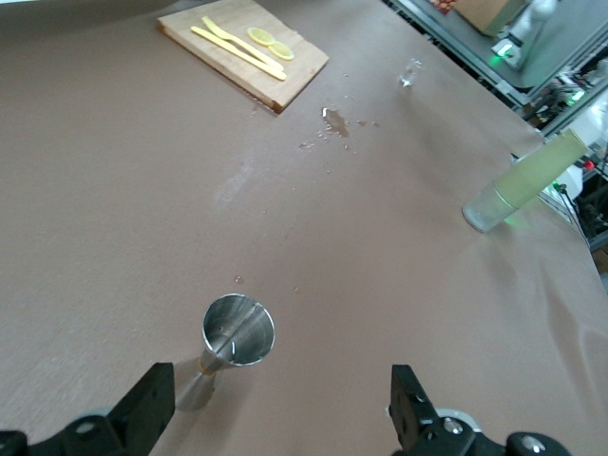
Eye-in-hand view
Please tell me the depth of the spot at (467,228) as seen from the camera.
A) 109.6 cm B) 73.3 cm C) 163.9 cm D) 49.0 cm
B
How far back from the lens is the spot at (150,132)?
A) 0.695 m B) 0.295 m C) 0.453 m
C
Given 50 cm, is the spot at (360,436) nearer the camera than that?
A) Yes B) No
A
